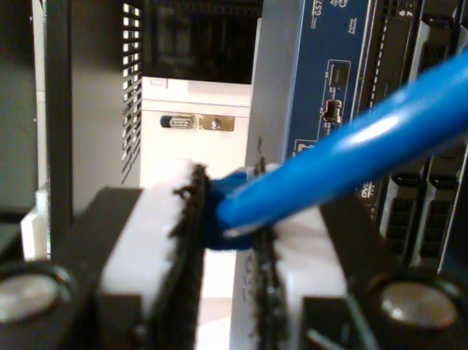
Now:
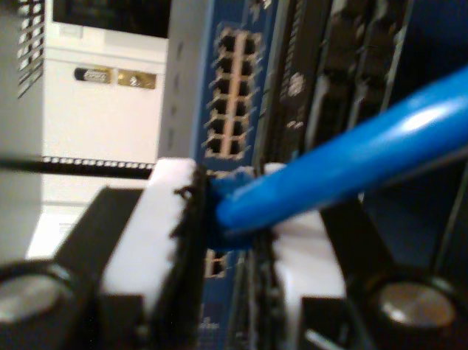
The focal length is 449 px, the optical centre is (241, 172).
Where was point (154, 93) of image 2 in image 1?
[233, 134]
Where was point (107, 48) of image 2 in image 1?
[190, 96]
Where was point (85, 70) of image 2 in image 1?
[170, 117]
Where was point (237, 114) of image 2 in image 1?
hidden
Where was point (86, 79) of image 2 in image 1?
[171, 126]
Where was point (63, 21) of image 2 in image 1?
[150, 75]
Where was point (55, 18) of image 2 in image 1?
[143, 73]
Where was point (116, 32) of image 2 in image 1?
[197, 81]
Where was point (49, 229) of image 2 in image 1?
hidden
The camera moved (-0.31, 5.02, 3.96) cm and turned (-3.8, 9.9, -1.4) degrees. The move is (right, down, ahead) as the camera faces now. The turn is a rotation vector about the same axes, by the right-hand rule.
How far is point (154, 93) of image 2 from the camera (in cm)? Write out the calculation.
In image 1: (233, 134)
Lens distortion: small
Corrected for the turn = (233, 134) rotated by (3.8, -9.9, 1.4) degrees = (155, 102)
Parallax in y = 102 − 93 = 9 px, too small to triangulate
Estimated depth ≈ 278.3 cm
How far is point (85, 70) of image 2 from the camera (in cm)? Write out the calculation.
In image 1: (170, 117)
Lens distortion: small
Corrected for the turn = (170, 117) rotated by (3.8, -9.9, 1.4) degrees = (88, 80)
Parallax in y = 80 − 70 = 10 px
Pixels from centre = 80 − 172 = -92 px
Depth = (focal length × move down − pixels from centre × move ahead) ÷ parallax = (449 × 5.02 − (-92) × 3.96) ÷ 10 = (2253.98 − (-364.32)) ÷ 10 = 2618.3 ÷ 10 = 261.8 cm
